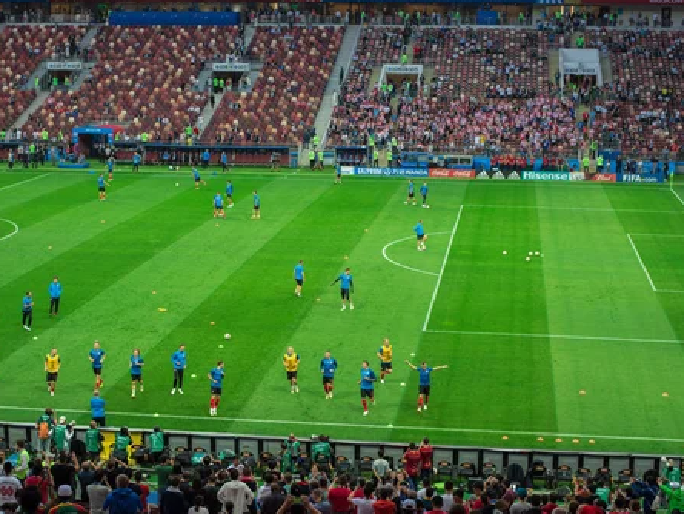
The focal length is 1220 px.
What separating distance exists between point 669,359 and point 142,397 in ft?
47.2

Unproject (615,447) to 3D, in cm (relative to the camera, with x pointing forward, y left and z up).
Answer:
(2770, -620, -430)

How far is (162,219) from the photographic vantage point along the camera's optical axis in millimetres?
52891

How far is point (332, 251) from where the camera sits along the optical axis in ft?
153

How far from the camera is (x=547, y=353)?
34306 mm

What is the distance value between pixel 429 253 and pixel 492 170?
73.8 feet

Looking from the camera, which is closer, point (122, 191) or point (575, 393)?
point (575, 393)

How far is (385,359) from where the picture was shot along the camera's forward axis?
31528mm

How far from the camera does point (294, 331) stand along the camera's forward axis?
35964 millimetres

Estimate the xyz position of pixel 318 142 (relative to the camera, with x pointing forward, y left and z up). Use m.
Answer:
(72.96, 1.38, 6.82)

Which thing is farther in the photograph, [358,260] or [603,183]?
[603,183]

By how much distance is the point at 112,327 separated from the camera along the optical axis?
36164 millimetres

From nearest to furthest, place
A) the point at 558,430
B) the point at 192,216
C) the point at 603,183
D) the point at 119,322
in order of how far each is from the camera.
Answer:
the point at 558,430 → the point at 119,322 → the point at 192,216 → the point at 603,183

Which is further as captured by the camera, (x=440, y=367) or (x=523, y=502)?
(x=440, y=367)

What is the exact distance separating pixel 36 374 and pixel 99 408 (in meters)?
4.95

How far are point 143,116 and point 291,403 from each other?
48937 mm

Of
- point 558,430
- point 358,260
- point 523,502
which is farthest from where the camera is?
point 358,260

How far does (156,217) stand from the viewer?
53.3m

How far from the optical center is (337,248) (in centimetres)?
4735

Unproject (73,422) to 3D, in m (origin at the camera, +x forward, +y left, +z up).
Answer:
(25.89, 5.72, -3.51)

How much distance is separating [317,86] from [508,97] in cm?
1229

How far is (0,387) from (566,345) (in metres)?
15.7

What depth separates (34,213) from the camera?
5443cm
